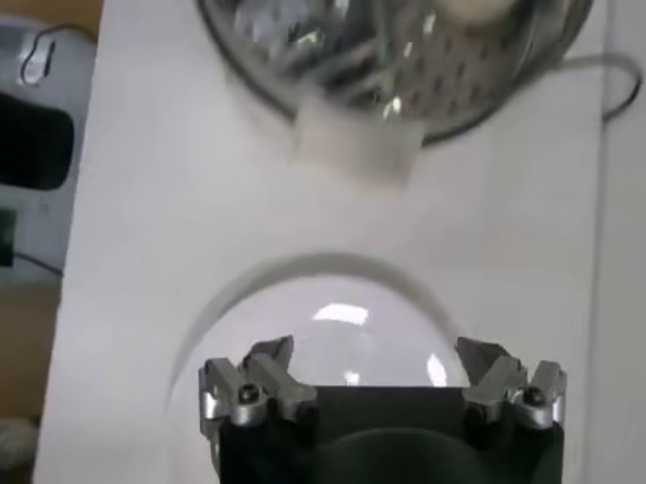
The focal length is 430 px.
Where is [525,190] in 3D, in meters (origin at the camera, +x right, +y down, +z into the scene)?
(0.241, -0.062, 0.494)

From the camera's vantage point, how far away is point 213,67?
47.0 cm

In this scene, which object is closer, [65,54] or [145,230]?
[145,230]

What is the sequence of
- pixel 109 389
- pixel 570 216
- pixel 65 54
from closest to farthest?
1. pixel 109 389
2. pixel 570 216
3. pixel 65 54

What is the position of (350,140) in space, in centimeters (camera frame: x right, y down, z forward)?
(2.0, -7.2, 30.6)

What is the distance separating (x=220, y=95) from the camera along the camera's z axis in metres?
0.468

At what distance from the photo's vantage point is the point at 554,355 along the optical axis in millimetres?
484

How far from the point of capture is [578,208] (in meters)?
0.498

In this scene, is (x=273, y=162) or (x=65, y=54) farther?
(x=65, y=54)

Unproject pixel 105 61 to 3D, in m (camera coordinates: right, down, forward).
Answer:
(-0.226, -0.189, 0.466)

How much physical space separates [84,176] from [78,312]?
0.136 metres

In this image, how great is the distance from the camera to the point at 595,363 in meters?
0.487

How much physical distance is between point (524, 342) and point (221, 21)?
1.457 ft

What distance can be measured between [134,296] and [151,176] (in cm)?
12.3

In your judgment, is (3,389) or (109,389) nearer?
(109,389)

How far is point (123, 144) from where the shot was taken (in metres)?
0.460

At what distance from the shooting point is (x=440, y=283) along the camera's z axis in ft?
1.564

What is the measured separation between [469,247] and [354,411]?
37.2cm

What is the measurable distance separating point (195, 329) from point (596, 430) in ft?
1.557

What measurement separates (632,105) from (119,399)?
0.684 metres

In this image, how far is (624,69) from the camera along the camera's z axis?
1.696ft

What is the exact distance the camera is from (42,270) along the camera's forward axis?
3.122 ft

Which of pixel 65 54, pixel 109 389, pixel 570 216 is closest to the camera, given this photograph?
pixel 109 389
